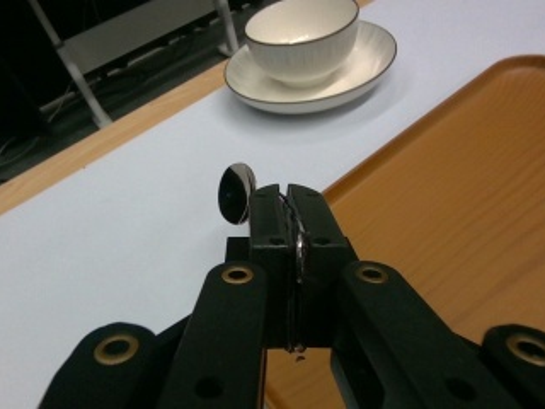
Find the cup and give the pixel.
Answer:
(302,34)

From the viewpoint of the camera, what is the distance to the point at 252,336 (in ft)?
0.193

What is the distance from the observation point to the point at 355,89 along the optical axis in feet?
1.121

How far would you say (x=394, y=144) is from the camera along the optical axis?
0.311m

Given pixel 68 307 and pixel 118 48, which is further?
pixel 118 48

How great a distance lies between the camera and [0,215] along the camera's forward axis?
0.358m

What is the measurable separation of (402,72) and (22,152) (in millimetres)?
1863

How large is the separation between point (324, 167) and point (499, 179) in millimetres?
130

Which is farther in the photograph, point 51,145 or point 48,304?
point 51,145

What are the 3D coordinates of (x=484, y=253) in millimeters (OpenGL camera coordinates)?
(133, -31, -241)

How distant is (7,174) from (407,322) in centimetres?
196.3

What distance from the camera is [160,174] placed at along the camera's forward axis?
35.9 centimetres

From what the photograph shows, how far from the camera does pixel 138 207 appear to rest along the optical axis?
13.08 inches

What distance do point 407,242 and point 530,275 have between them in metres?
0.069

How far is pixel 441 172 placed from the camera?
0.960 ft

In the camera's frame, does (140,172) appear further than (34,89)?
No

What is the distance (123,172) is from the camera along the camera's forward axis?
14.60 inches

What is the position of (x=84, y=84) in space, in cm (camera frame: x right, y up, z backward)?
(-82.4, 52.6, -156.3)

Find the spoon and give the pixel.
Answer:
[237,193]
